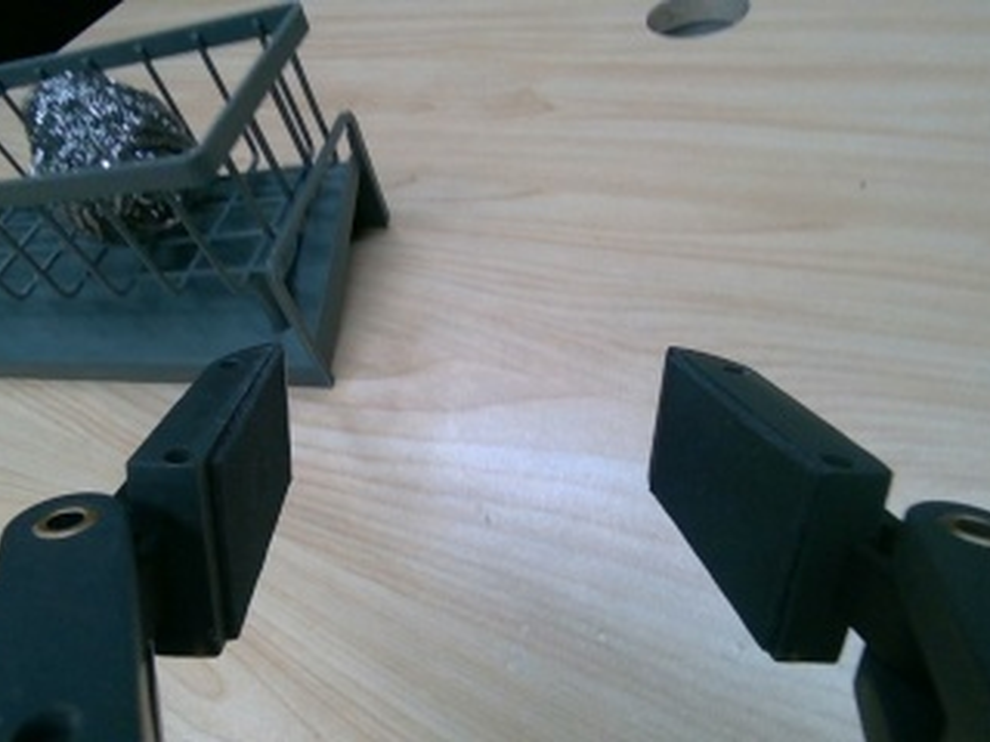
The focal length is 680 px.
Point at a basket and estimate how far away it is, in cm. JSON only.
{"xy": [4, 292], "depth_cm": 31.8}
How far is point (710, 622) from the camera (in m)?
0.17
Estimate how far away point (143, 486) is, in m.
0.07
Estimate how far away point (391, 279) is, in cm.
28.5
